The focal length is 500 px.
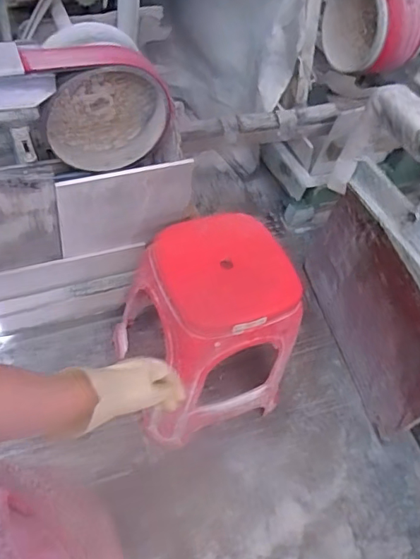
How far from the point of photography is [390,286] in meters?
1.325

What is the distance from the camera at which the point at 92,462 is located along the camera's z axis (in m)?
1.271

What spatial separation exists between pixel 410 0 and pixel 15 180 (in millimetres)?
1217

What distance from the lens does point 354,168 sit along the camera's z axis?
127.1 centimetres

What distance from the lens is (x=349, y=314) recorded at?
1522mm

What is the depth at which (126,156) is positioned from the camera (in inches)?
46.96

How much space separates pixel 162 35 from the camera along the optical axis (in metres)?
1.662

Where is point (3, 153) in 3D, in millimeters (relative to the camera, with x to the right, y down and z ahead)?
(-544, -335, 1253)

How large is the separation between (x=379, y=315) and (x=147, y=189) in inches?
28.28

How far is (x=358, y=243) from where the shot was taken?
4.720ft

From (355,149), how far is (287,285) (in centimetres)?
42.8

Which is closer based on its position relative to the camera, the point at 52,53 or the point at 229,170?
the point at 52,53

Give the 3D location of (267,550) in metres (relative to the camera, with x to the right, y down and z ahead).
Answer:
(0.126, 0.612, 1.169)

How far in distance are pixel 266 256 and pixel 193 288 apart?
0.576ft

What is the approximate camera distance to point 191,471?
124.1 centimetres

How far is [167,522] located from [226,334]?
50.9cm

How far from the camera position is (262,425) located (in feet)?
4.552

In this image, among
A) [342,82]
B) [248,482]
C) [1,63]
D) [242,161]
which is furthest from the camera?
[342,82]

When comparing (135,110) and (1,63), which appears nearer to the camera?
(1,63)

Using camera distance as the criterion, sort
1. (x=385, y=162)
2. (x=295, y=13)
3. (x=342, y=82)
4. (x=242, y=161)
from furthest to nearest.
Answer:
(x=342, y=82), (x=242, y=161), (x=385, y=162), (x=295, y=13)

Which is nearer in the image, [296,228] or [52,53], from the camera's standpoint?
[52,53]

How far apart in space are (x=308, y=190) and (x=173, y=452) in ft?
3.207

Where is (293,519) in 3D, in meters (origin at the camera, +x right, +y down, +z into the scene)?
(0.192, 0.566, 1.225)
